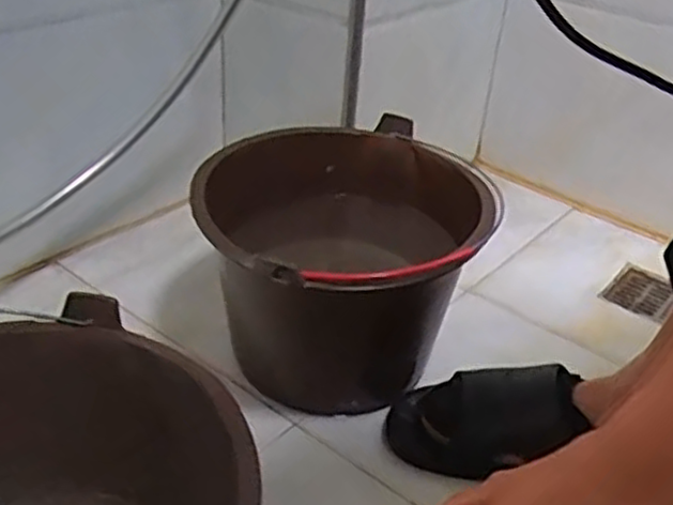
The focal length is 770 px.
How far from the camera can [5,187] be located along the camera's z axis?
1143 millimetres

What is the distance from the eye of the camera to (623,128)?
102.3 centimetres

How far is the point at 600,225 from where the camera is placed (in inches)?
41.42

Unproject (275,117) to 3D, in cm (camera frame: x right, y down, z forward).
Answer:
(-7.8, -17.4, 99.4)

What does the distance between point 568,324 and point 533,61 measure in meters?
0.404

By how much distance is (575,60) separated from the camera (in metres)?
1.048

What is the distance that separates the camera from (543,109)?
1088mm

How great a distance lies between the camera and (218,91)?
0.932m

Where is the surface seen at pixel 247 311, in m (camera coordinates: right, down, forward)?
(-0.073, 0.049, 0.639)

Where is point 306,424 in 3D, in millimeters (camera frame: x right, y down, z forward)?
(-27, 154, 697)

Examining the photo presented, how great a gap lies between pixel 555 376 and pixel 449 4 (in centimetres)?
49.5

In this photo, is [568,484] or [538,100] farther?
[538,100]

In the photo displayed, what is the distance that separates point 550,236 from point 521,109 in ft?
0.646

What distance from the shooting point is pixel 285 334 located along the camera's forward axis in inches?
25.80

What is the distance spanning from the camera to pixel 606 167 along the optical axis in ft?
3.389

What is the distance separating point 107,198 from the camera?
33.83 inches

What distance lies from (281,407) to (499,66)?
627 mm

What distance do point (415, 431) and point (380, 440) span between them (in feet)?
0.106

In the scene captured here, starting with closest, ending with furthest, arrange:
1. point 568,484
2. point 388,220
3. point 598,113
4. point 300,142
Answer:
point 568,484 → point 300,142 → point 388,220 → point 598,113

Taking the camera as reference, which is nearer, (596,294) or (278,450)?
(278,450)

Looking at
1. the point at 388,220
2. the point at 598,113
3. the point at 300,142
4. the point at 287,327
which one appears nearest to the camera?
the point at 287,327

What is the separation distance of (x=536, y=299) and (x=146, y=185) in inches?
19.12

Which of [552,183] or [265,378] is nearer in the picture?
[265,378]
